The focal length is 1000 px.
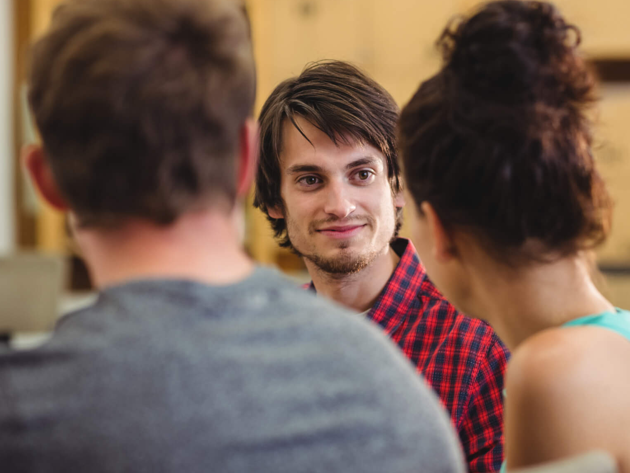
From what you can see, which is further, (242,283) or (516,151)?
(516,151)

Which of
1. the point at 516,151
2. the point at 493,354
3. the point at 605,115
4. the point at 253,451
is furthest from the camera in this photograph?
the point at 605,115

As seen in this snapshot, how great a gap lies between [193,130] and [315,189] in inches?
31.5

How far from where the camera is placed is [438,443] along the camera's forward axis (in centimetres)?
82

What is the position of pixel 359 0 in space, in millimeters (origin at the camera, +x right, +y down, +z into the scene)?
(245, -1307, 5521)

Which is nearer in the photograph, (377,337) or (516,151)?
(377,337)

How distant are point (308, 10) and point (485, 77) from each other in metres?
4.68

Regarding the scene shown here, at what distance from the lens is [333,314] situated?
0.84 m

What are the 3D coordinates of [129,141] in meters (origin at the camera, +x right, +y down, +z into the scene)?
(-0.15, -0.08, 0.80)

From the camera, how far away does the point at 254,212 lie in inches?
219

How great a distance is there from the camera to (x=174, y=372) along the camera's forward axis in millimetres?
743

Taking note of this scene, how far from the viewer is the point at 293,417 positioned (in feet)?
2.51

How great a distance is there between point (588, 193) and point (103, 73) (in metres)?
0.52

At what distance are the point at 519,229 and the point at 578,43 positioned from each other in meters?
0.21

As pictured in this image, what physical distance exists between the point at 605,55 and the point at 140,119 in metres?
5.17

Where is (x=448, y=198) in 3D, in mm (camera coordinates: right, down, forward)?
(137, -39, 1036)

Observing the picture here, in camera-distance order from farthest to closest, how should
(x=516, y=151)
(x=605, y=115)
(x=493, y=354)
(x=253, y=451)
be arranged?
(x=605, y=115) > (x=493, y=354) > (x=516, y=151) > (x=253, y=451)

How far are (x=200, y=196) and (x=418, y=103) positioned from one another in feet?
1.07

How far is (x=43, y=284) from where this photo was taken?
413 centimetres

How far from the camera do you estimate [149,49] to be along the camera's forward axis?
80cm

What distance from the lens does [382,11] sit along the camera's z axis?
5.51 metres

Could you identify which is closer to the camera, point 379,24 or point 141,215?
point 141,215

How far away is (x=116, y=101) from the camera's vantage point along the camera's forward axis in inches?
30.9
